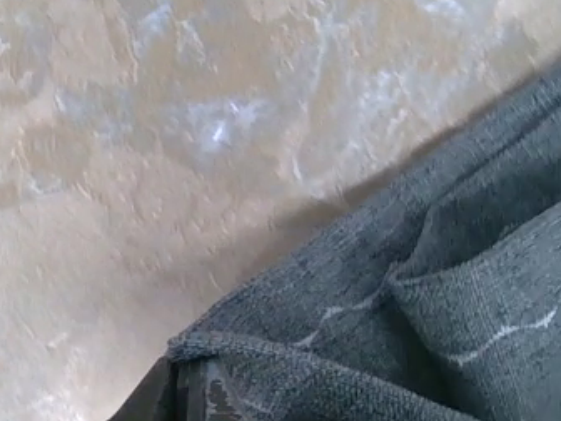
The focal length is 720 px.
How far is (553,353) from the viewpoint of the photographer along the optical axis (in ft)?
0.62

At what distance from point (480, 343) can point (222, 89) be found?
3.66 inches

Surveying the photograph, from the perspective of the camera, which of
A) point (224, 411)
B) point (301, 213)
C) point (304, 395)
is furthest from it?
point (301, 213)

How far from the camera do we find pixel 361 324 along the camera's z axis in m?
0.20

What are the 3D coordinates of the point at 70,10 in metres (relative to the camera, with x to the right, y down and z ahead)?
(-0.055, -0.052, 0.185)

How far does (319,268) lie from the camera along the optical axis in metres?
0.19

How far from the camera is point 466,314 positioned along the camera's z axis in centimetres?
17.9

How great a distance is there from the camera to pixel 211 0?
19.1cm

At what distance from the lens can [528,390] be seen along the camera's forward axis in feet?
0.62

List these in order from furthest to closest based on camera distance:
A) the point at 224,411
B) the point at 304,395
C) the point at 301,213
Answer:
the point at 301,213 → the point at 304,395 → the point at 224,411

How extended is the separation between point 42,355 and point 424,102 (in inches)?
4.95

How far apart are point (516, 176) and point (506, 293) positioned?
0.04 metres

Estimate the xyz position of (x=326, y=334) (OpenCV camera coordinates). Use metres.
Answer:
(0.012, 0.034, 0.194)

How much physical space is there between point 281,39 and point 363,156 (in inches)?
1.52

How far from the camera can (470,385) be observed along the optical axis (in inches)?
7.29

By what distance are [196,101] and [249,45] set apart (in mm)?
20

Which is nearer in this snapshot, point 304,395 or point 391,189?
point 304,395

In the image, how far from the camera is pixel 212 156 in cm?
19.4

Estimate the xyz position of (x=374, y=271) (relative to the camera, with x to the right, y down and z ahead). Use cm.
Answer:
(2.5, 1.7, 19.7)

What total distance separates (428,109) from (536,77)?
0.03 m

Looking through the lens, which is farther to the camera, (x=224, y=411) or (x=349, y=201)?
(x=349, y=201)

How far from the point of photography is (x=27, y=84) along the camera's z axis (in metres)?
0.18
